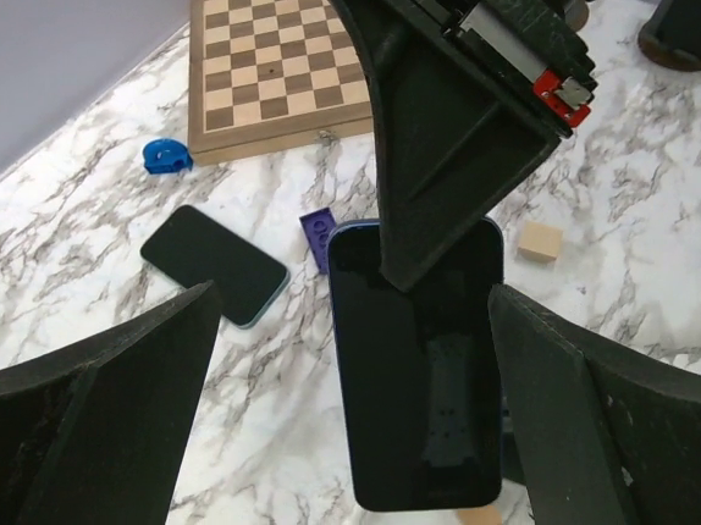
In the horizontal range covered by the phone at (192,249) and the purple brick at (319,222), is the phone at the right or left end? left
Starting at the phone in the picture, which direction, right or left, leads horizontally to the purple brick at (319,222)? right
